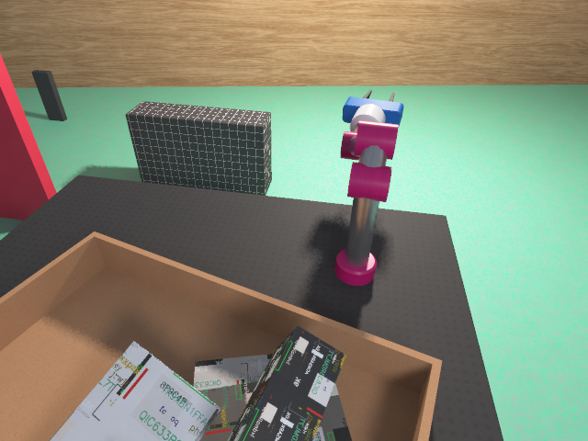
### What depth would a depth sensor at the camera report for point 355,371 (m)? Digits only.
0.566

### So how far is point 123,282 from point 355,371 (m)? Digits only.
0.426

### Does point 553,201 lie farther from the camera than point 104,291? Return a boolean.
True

